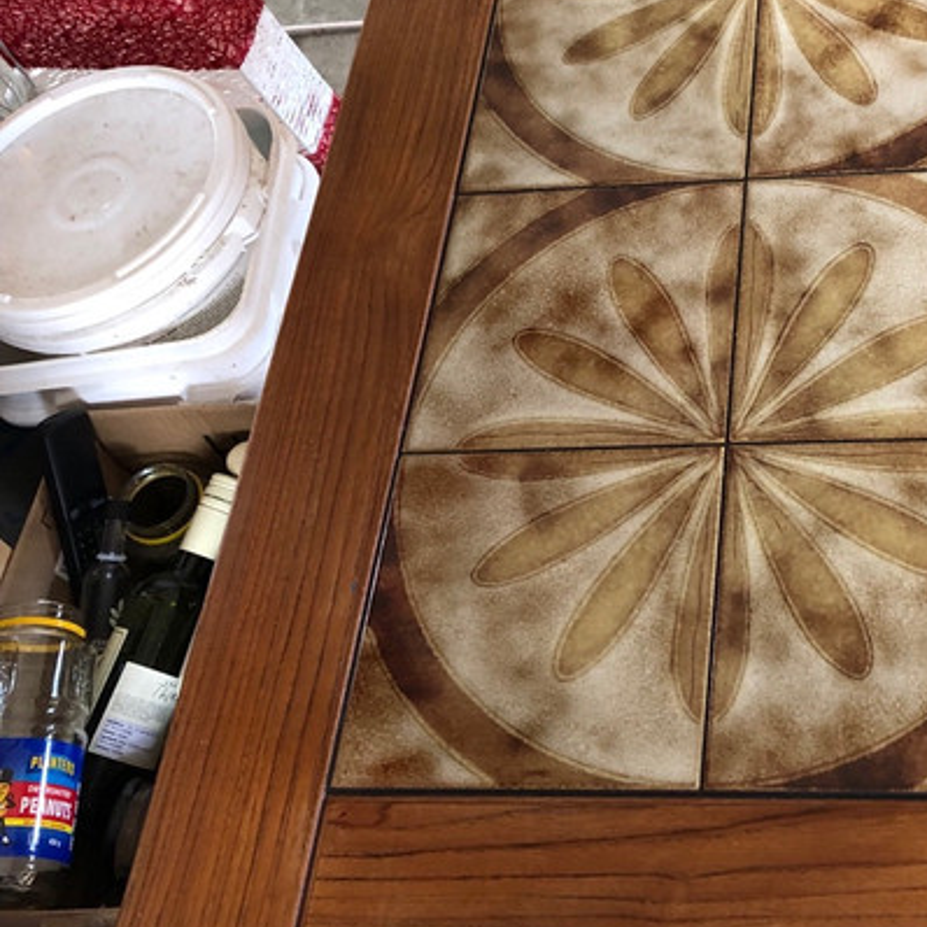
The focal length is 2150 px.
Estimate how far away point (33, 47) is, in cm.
182.3
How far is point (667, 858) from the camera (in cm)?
111.2
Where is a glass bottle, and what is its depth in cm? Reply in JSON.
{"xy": [145, 681], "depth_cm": 150.7}
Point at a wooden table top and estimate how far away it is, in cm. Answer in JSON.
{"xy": [767, 345], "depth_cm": 126.5}
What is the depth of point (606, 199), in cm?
135.6
